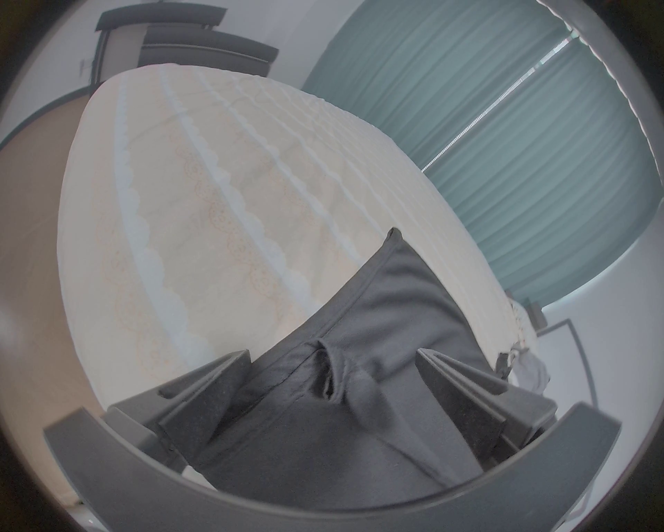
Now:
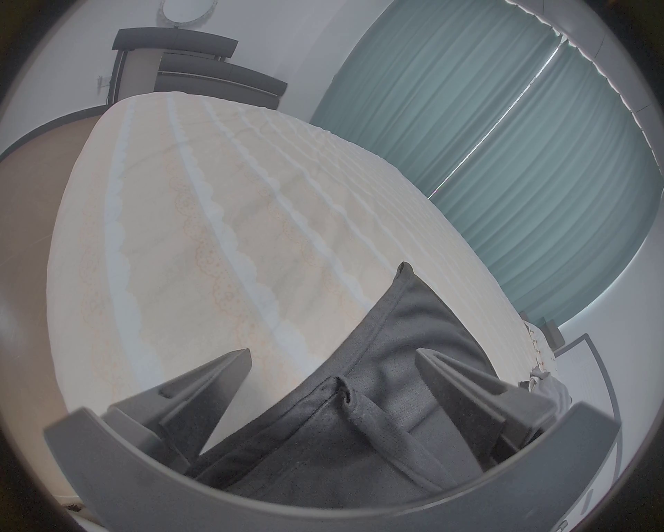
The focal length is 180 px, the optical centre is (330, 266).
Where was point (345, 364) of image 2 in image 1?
[341, 307]
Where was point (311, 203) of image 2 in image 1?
[308, 170]
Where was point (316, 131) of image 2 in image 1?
[310, 99]
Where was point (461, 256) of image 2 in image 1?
[449, 229]
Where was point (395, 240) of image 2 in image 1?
[386, 208]
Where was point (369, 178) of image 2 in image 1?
[363, 148]
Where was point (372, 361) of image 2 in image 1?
[364, 307]
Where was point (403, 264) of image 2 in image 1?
[393, 229]
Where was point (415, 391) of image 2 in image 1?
[399, 338]
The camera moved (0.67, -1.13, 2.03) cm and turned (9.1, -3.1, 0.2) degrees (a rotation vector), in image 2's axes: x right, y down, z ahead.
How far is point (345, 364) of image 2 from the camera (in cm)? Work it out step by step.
Same point in image 1: (341, 307)
Lens distortion: too large to triangulate
Depth by eye ≈ 10.7 cm
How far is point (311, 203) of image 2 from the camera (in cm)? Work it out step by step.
Same point in image 1: (308, 170)
Lens distortion: too large to triangulate
Depth by eye ≈ 21.3 cm
